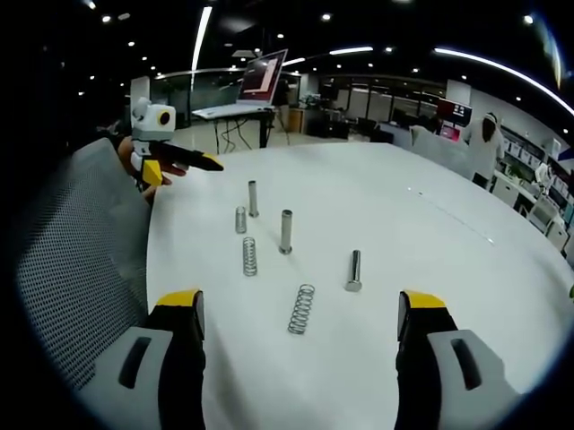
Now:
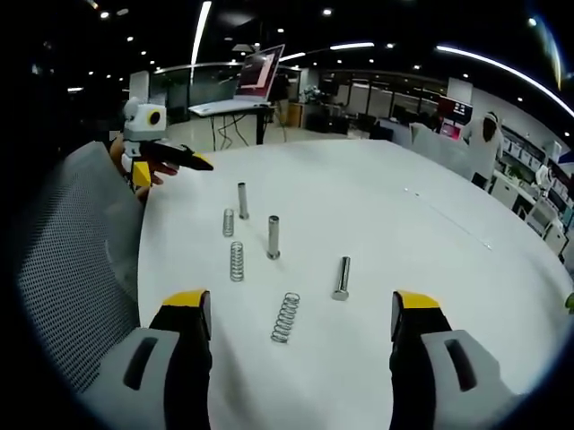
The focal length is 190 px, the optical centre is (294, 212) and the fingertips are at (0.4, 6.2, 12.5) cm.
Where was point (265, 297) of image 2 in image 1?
[278, 291]
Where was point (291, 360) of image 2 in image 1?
[307, 352]
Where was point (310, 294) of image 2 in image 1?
[324, 286]
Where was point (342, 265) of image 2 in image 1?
[353, 258]
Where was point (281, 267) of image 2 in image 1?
[293, 261]
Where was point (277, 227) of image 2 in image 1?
[290, 222]
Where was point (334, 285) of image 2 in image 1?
[346, 277]
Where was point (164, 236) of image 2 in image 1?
[172, 237]
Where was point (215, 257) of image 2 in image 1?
[226, 254]
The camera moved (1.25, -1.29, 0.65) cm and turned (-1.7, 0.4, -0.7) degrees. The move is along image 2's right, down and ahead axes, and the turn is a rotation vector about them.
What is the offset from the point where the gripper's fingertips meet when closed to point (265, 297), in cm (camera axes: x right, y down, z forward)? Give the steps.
In image 1: (278, 291)
Lens distortion: too large to triangulate
Depth by eye ~ 18.6 cm
Right of the camera ~ -3.1 cm
Down from the camera ~ 9.1 cm
Offset = (right, down, depth) - fingertips = (-3.1, 9.1, 18.6) - (0.4, 6.2, 12.5) = (-3.5, 2.9, 6.1) cm
Is that point where the fingertips would close? no
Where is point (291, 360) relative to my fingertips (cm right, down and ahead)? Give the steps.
In image 1: (307, 352)
Lens distortion: too large to triangulate
Depth by eye ~ 13.1 cm
Right of the camera ~ -0.3 cm
Down from the camera ~ 13.2 cm
Offset = (right, down, depth) - fingertips = (-0.3, 13.2, 13.1) - (0.4, 6.2, 12.5) = (-0.7, 7.0, 0.6) cm
Is that point where the fingertips would close? no
